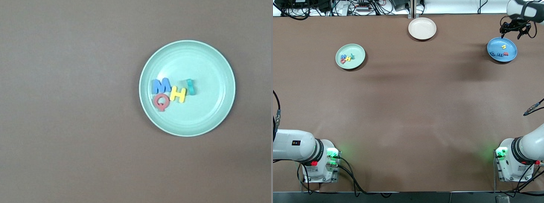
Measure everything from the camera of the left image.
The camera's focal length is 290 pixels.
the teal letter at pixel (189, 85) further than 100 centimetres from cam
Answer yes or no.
No.

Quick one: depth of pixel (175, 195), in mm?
638 millimetres.

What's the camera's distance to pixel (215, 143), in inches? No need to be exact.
24 inches.

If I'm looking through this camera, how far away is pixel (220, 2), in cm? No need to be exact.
61 centimetres.

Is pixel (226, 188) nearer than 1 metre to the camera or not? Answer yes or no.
Yes.

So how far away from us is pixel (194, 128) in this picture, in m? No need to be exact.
0.61 metres.

